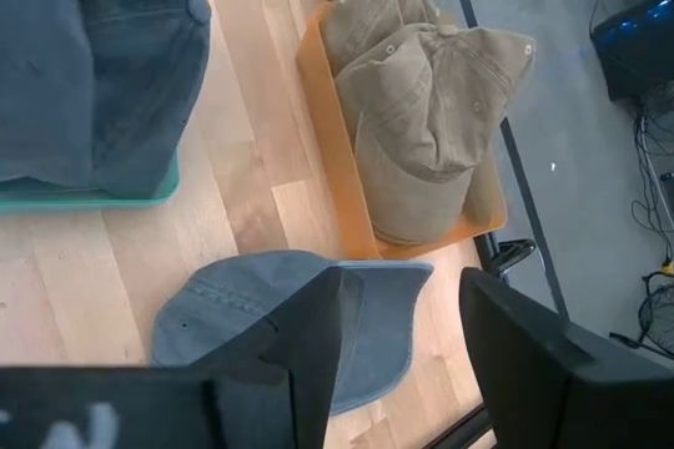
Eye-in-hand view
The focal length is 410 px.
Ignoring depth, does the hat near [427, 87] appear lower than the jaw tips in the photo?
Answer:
nope
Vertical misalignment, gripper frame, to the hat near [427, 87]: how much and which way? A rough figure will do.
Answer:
up by 4 cm
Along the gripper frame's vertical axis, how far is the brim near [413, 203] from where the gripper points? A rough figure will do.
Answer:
down by 7 cm
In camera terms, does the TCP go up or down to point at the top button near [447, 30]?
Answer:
up
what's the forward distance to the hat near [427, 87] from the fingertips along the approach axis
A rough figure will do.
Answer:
27 cm
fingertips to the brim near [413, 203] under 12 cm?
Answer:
nope
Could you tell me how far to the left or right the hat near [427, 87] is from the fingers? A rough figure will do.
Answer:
right by 4 cm
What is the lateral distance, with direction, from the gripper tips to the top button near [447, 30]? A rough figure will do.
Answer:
right by 6 cm
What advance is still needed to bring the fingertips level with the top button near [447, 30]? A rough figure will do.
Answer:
31 cm
